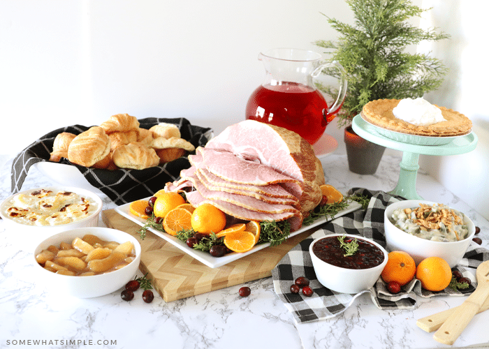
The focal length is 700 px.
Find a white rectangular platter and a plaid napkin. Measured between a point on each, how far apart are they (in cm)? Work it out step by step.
White rectangular platter: pixel (228, 256), depth ~ 118.5 cm
Plaid napkin: pixel (378, 291), depth ~ 112.6 cm
Offset across the image ~ 24.7 cm
Depth offset = 118.5 - 112.6 = 5.9 cm
Distance = sqrt(offset across the image**2 + depth offset**2) = sqrt(24.7**2 + 5.9**2) = 25.4 cm
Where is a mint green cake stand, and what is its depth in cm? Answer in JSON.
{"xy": [411, 154], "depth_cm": 143.4}
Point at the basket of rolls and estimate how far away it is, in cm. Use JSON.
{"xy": [117, 154], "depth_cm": 139.8}
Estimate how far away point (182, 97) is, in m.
1.677
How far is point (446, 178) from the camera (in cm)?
161.1
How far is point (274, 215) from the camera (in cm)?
123.9
